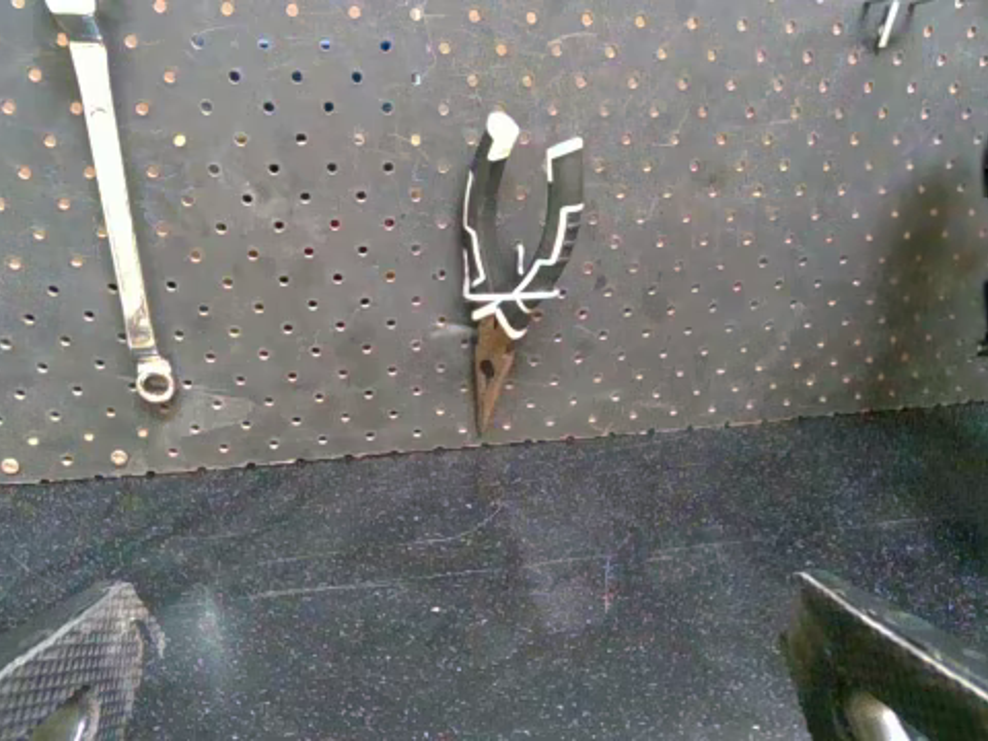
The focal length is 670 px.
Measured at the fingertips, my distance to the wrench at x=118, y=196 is 259 mm.
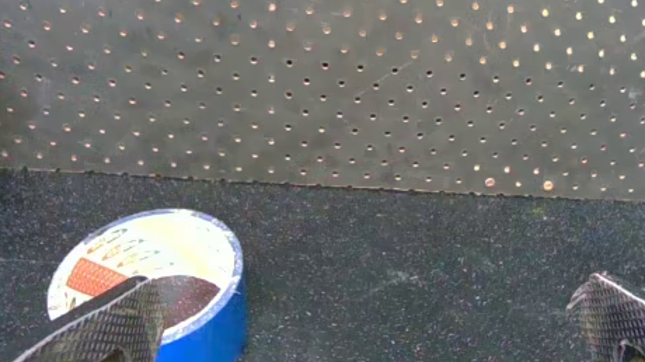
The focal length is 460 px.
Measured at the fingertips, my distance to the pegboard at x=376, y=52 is 241 mm.
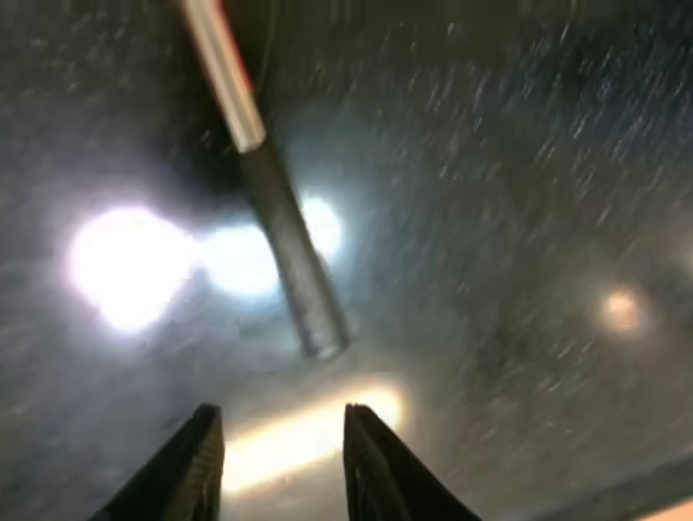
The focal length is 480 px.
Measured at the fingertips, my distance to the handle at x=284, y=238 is 78 mm.
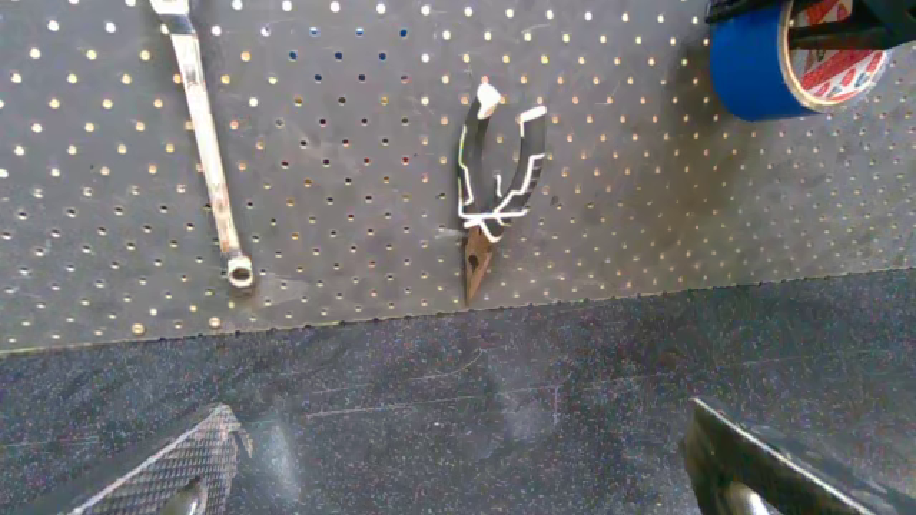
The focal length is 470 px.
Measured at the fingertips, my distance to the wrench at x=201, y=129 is 264 mm.
